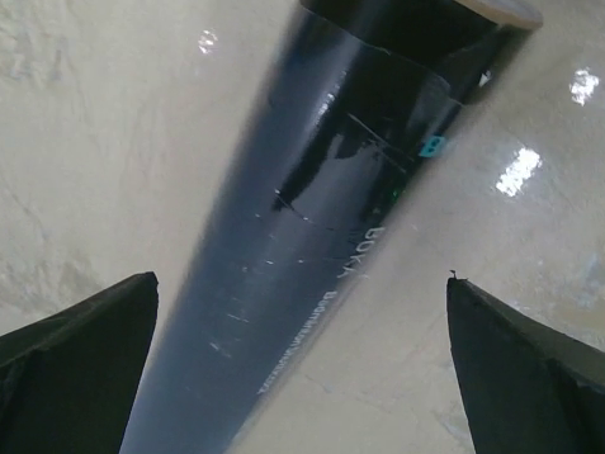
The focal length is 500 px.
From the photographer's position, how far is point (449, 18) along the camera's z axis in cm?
11.3

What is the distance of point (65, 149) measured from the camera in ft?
0.907

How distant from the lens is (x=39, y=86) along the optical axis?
26.0cm

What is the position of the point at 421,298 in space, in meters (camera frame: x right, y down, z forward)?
(0.059, 0.035, 0.242)

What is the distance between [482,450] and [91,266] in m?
0.276

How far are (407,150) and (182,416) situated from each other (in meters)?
0.180

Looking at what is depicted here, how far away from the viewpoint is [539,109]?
0.177 m

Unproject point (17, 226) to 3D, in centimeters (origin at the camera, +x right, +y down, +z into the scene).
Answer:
(-18.6, -0.1, 32.9)

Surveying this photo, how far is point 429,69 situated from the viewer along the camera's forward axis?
0.404 feet

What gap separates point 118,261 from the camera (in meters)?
0.311

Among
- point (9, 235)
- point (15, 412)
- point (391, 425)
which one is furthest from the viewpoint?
point (9, 235)

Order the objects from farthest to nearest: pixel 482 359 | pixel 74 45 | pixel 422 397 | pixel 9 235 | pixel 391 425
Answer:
pixel 9 235 → pixel 391 425 → pixel 422 397 → pixel 74 45 → pixel 482 359

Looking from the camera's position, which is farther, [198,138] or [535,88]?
[198,138]

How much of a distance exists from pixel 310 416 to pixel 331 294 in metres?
0.162

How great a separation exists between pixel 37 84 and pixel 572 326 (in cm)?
29.0

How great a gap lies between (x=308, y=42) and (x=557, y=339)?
9.6cm

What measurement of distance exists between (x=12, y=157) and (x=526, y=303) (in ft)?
0.964

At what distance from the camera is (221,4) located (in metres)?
0.200

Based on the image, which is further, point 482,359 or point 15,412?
point 482,359

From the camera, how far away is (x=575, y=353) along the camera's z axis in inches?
3.25

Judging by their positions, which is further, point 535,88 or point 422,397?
point 422,397

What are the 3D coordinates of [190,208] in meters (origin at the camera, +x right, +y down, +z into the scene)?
(-0.059, -0.010, 0.266)

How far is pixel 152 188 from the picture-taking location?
0.879 feet
